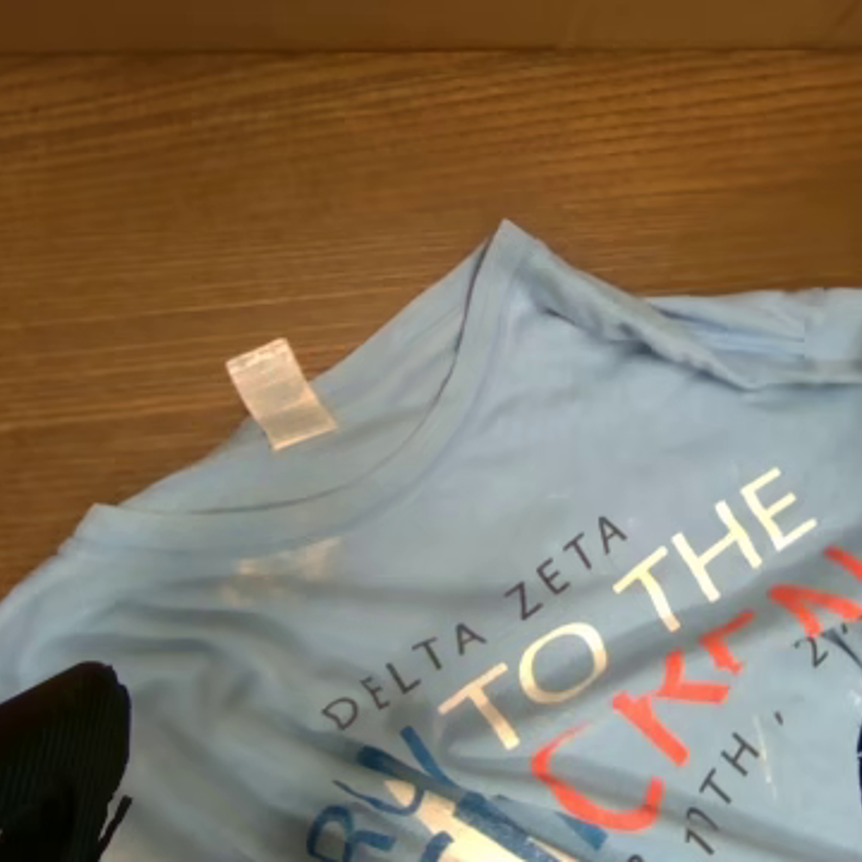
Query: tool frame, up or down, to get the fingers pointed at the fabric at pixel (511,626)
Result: Down
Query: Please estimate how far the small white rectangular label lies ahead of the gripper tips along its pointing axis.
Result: 22.9 cm
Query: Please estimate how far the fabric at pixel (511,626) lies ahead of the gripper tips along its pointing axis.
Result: 18.1 cm
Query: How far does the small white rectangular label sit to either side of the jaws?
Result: Left 9.5 cm
